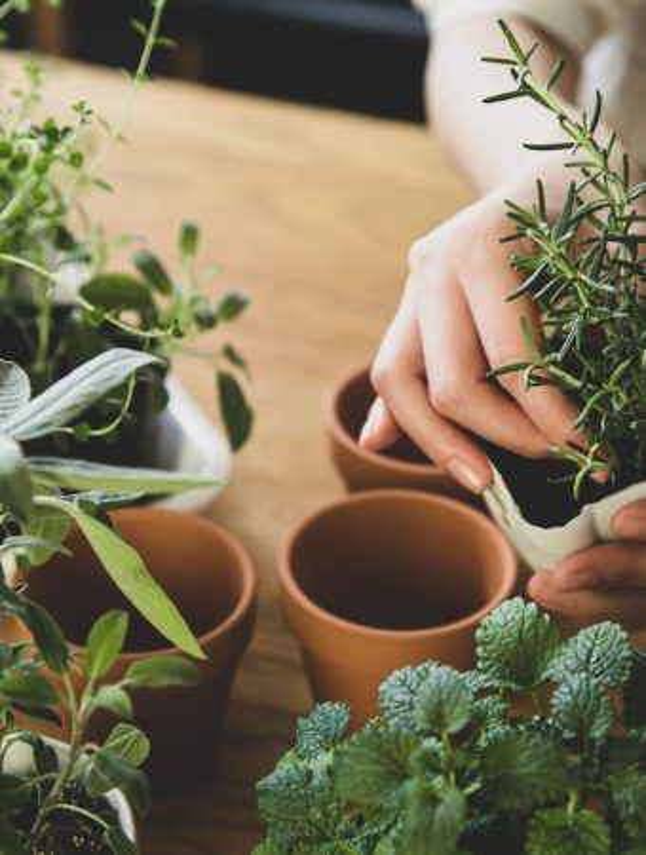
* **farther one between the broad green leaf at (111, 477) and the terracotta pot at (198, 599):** The terracotta pot.
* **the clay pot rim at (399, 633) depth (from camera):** 720 mm.
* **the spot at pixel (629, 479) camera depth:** 711 mm.
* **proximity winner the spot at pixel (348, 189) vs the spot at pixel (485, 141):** The spot at pixel (485, 141).
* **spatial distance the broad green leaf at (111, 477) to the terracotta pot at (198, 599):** 257 mm.
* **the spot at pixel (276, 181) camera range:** 1168 mm.
